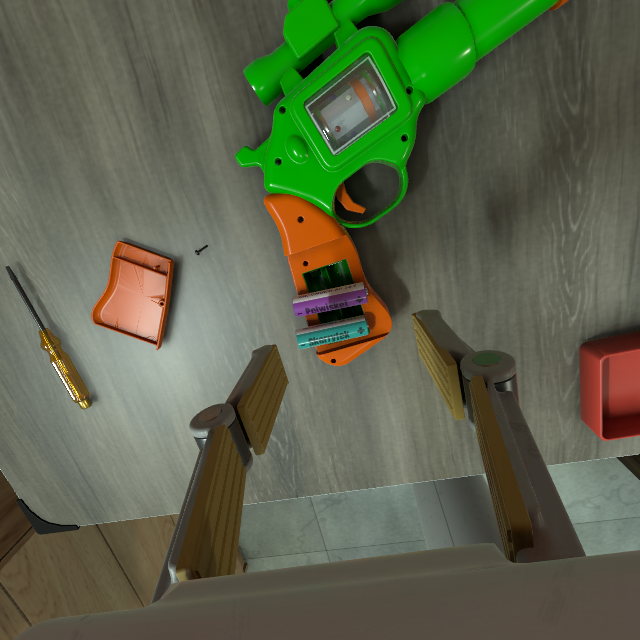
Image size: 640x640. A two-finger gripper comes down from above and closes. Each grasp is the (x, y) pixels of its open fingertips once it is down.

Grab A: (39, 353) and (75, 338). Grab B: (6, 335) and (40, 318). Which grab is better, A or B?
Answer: A

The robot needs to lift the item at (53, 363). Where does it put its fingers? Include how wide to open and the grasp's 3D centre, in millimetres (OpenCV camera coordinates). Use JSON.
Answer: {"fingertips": [[35, 344], [71, 334]], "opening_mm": 35, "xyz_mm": [-223, 16, 294]}

